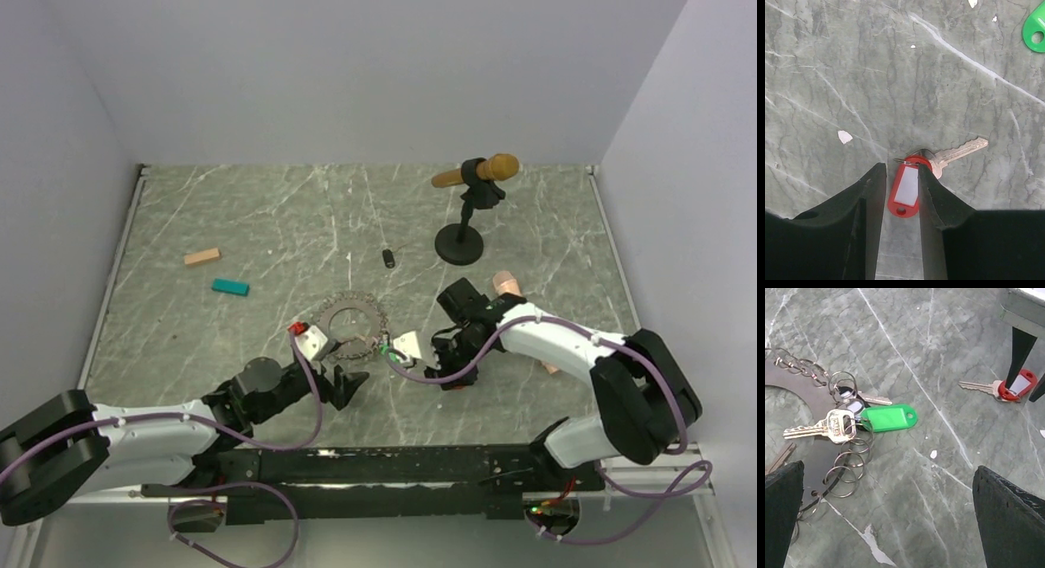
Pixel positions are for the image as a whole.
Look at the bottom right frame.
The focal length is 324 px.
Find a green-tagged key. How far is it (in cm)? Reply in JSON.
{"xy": [886, 417], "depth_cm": 26.2}
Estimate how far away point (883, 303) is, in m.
0.339
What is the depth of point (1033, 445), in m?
0.279
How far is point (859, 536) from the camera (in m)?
0.220
